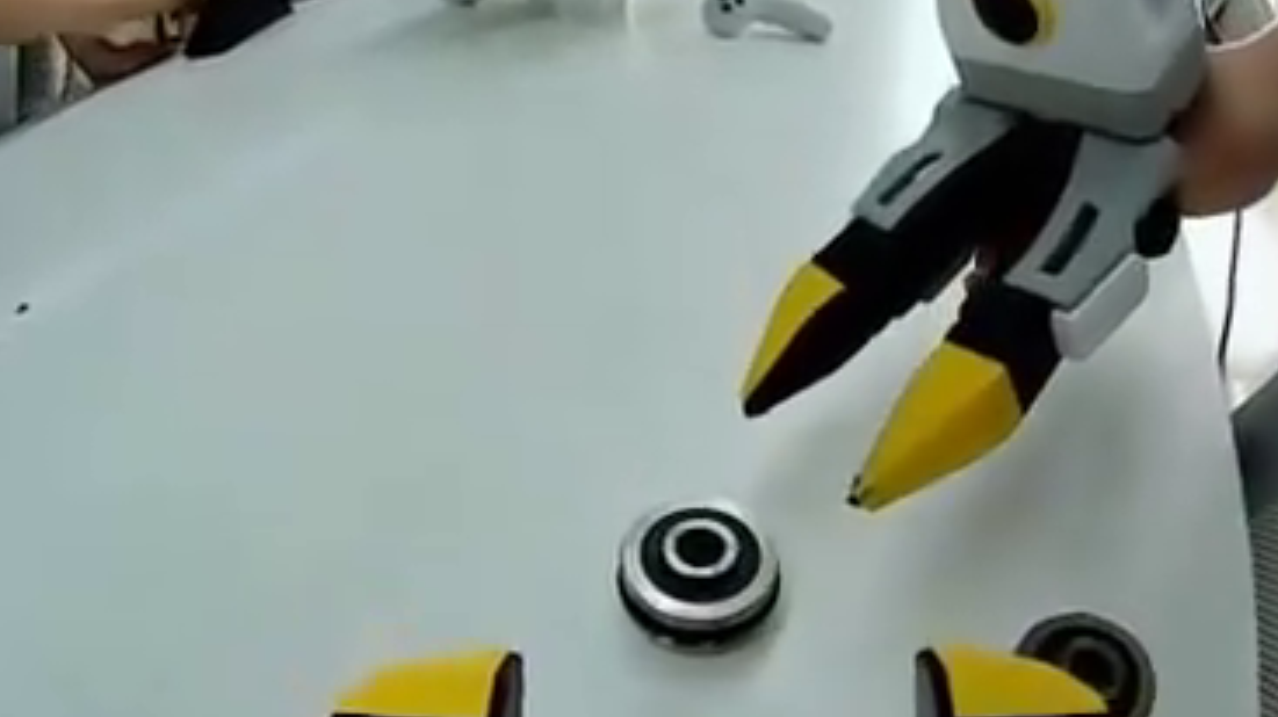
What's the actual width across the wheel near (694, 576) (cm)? Around 4.1 cm.
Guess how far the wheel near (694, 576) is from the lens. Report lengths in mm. Around 177 mm.
